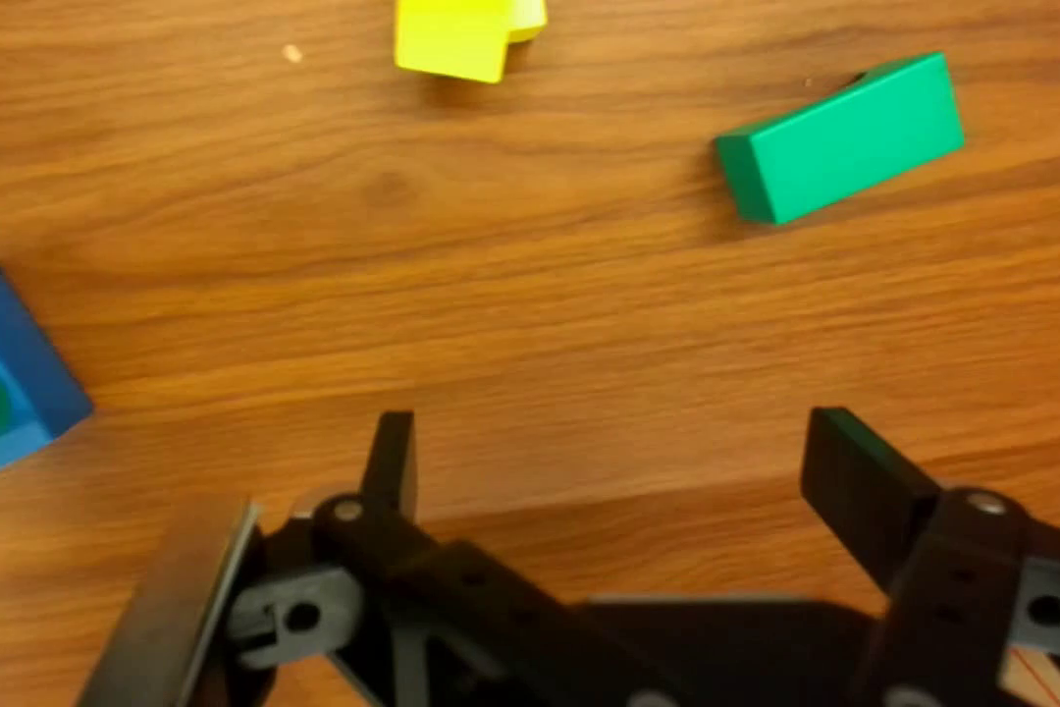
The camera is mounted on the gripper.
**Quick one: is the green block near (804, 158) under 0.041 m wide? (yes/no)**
Yes.

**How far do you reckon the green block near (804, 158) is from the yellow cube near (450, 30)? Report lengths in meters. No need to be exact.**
Approximately 0.11 m.

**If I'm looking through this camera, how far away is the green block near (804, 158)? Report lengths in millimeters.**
Approximately 214 mm.

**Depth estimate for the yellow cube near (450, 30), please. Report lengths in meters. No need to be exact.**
Approximately 0.20 m.

